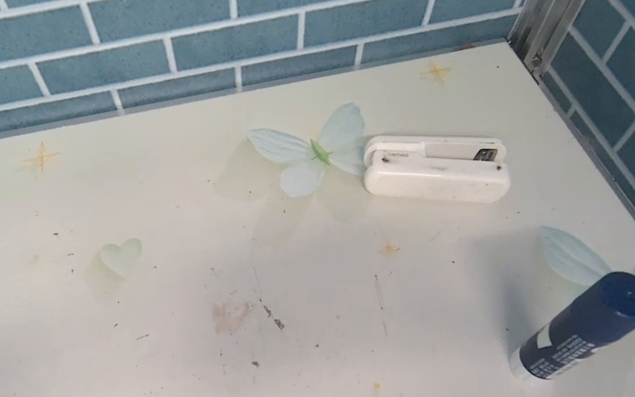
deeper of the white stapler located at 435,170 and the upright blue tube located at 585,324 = white stapler
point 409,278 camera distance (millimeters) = 353
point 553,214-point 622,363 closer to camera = point 622,363
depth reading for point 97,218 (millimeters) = 358
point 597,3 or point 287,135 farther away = point 597,3
